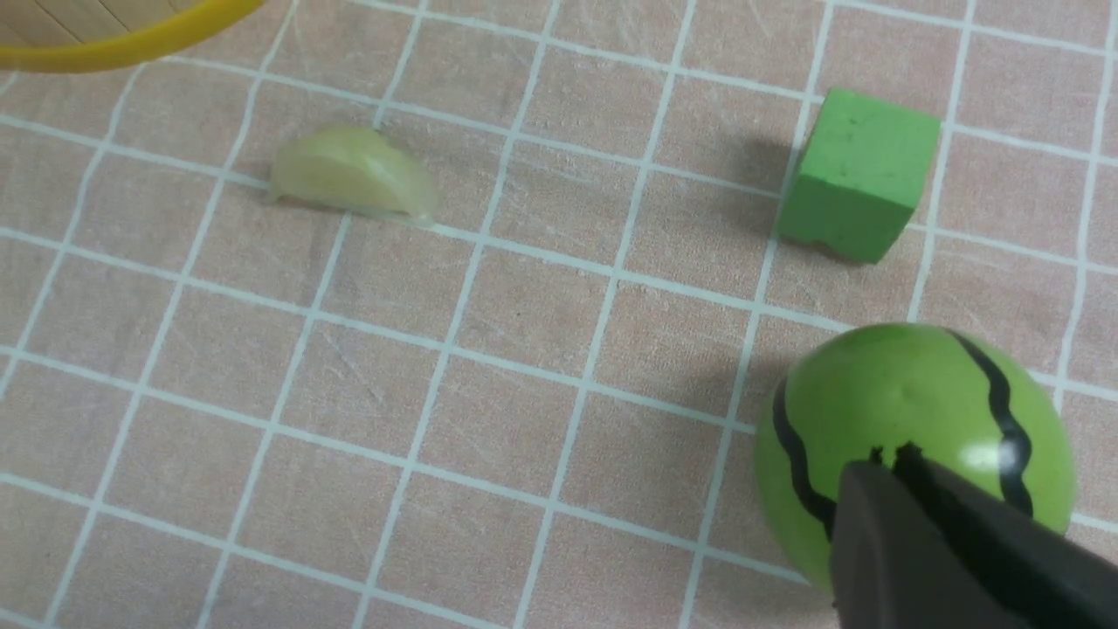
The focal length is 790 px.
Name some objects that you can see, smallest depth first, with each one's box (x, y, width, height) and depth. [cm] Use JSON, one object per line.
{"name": "green ball", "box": [755, 323, 321, 270], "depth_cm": 17.7}
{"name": "green cube", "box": [777, 88, 164, 176], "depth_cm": 23.0}
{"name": "pale green wedge", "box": [269, 126, 171, 100], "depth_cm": 25.8}

